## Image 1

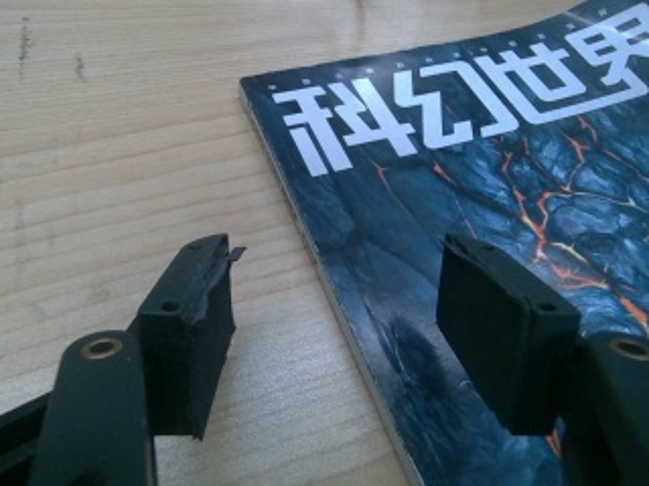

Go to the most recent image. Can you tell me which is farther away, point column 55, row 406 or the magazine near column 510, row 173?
From the camera's viewpoint, the farther of point column 55, row 406 and the magazine near column 510, row 173 is the magazine near column 510, row 173.
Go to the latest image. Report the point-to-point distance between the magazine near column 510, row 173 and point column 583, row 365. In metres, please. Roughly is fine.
The magazine near column 510, row 173 and point column 583, row 365 are 0.10 m apart.
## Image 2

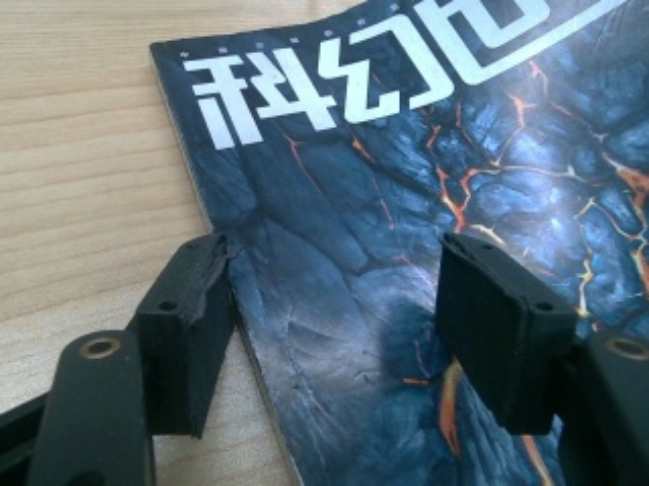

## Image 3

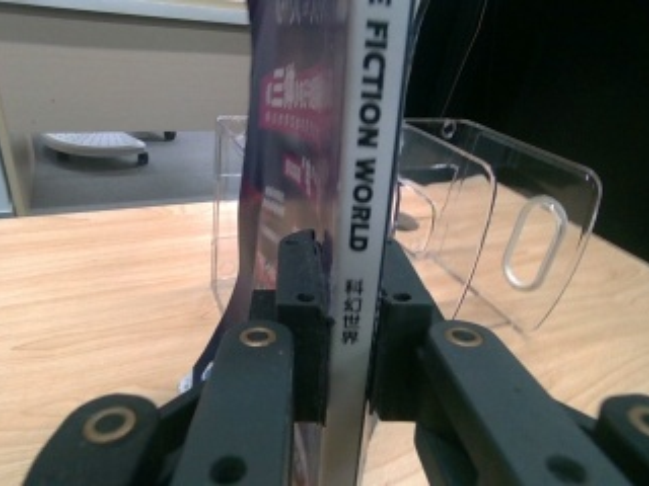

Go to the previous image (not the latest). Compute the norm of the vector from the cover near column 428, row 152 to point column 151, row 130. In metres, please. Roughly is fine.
The 3D distance between the cover near column 428, row 152 and point column 151, row 130 comes to 0.09 m.
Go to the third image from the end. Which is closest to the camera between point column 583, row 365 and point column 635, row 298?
Between point column 635, row 298 and point column 583, row 365, the nearer to the camera turns out to be point column 583, row 365.
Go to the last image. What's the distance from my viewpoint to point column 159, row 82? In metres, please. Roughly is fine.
The camera's distance to point column 159, row 82 comes out to 1.36 m.
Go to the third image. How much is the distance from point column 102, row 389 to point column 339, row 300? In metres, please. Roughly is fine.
The distance of point column 102, row 389 from point column 339, row 300 is about 0.25 m.
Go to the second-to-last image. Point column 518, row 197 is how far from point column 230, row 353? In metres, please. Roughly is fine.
Taking depth into account, point column 230, row 353 and point column 518, row 197 are 0.09 m apart.
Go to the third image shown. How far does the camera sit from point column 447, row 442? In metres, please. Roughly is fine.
Relative to the camera, point column 447, row 442 sits at a depth of 0.07 m.
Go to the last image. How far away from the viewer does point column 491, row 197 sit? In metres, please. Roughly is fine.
The picture puts point column 491, row 197 at a depth of 0.39 m.
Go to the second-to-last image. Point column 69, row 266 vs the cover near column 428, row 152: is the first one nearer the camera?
Yes.
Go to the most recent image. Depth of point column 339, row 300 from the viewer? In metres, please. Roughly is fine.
Seen from the camera, point column 339, row 300 lies at a depth of 0.07 m.
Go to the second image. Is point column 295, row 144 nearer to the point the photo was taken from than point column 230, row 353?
No.
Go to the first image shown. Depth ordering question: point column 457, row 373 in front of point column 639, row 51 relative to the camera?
Yes.
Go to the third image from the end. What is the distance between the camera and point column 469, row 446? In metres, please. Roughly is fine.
The z-distance from the camera to point column 469, row 446 is 0.10 m.
